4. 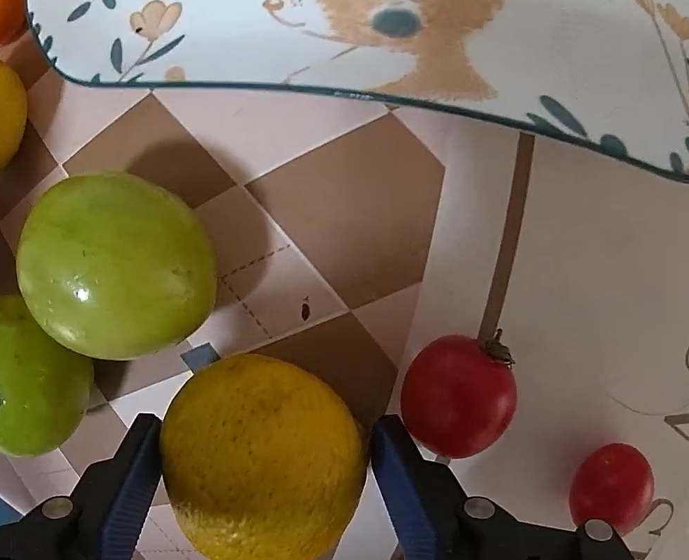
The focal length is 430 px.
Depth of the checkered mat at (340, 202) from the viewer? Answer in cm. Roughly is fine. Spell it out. twelve centimetres
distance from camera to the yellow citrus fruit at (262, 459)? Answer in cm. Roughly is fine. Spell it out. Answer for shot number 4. nine centimetres
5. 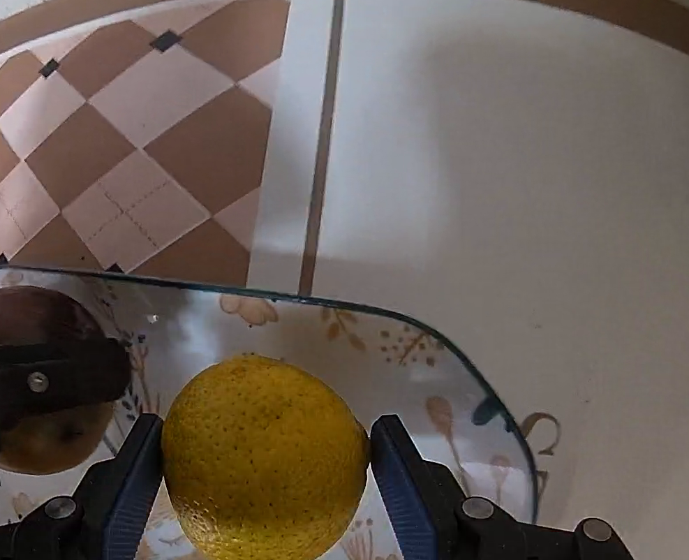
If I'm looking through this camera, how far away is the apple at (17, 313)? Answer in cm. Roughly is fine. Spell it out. eleven centimetres
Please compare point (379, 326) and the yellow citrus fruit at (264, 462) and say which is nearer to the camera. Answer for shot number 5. the yellow citrus fruit at (264, 462)
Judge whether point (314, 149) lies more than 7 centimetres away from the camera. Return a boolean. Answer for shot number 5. true
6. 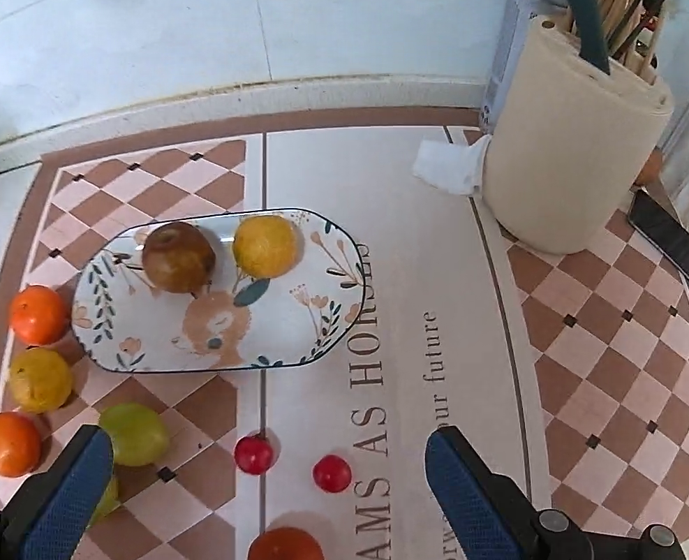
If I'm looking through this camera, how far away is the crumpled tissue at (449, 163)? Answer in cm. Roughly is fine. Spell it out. forty-six centimetres
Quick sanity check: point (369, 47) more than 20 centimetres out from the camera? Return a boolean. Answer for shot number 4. false
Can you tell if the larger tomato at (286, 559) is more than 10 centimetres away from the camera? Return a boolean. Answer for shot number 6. true
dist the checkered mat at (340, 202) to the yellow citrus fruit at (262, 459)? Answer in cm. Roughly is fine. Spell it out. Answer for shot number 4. seven centimetres
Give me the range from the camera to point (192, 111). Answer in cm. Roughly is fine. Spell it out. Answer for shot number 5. seventeen centimetres
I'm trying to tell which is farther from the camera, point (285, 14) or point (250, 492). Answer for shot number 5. point (285, 14)
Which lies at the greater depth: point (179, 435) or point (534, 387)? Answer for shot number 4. point (534, 387)
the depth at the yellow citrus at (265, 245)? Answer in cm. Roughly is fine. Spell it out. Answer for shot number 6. thirty-five centimetres
